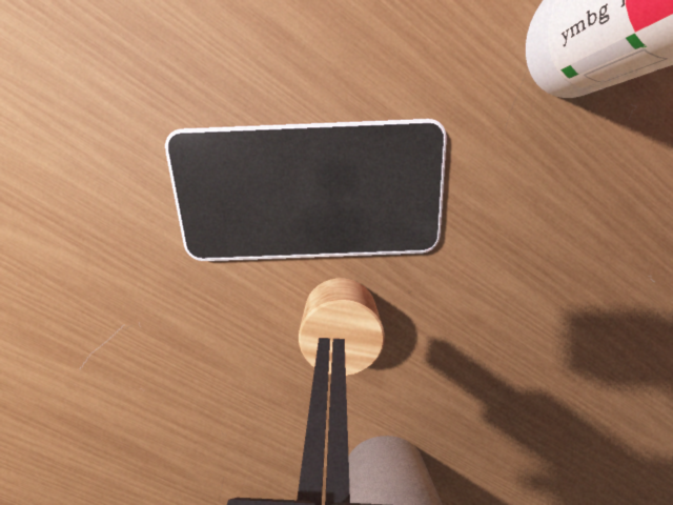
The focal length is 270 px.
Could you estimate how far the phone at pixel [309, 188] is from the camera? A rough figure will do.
It's 6 in away.
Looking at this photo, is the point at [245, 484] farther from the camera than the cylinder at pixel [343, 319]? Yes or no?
yes
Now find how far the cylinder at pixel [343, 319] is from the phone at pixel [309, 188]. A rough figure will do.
Roughly 3 in.
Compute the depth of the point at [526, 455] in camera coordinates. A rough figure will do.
8 in.
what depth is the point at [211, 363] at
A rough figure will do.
The point at [211, 363] sits about 7 in away.
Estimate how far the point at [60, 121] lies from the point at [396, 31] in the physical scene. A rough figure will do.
7 in
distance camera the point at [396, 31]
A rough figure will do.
The point at [396, 31] sits about 5 in away.
